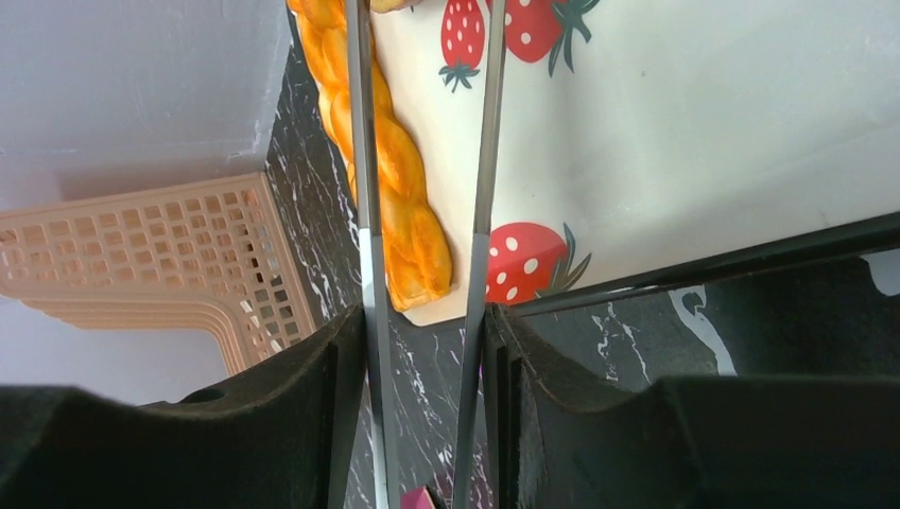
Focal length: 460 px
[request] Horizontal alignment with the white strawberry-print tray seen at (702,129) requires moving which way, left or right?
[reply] right
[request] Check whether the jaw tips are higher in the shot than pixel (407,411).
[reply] yes
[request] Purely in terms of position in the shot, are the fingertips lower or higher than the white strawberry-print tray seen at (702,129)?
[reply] lower
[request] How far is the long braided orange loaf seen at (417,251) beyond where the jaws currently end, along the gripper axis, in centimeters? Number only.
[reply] 8.1
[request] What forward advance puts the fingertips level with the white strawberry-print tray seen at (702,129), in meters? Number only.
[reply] 0.025
